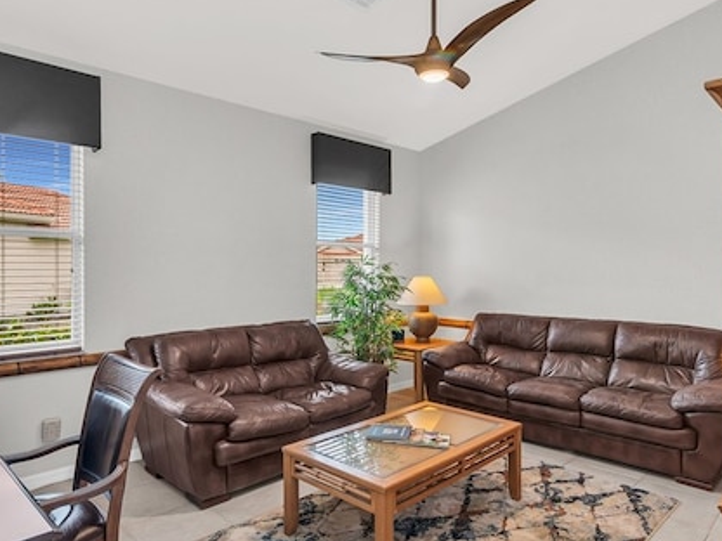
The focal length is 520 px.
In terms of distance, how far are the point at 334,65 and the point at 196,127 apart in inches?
44.9

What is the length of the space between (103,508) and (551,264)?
13.6 feet

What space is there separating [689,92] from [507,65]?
141cm

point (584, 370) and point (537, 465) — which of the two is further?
point (584, 370)

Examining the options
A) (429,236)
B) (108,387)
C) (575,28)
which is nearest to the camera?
(108,387)

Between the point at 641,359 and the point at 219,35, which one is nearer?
the point at 219,35

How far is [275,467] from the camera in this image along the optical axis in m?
3.14

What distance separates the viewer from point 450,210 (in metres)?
5.62

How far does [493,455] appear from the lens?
2.80 meters

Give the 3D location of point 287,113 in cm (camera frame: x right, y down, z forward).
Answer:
(-64, -136, 445)

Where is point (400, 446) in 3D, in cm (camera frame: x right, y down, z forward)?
(20, 91, 267)

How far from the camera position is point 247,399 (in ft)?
11.4

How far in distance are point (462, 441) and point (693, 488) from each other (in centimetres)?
159

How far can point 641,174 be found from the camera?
4396 millimetres

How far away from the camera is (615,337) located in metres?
4.29

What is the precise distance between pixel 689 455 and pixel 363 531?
6.90 ft

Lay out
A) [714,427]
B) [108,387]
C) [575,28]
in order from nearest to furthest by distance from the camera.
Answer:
[108,387] → [714,427] → [575,28]

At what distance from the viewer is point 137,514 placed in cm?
275

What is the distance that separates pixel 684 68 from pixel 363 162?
9.01 ft

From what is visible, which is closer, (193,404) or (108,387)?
(108,387)

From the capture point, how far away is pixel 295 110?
14.5ft

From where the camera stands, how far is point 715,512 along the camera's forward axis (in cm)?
286

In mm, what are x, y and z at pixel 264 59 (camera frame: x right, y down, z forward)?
(-690, -1499, 3663)
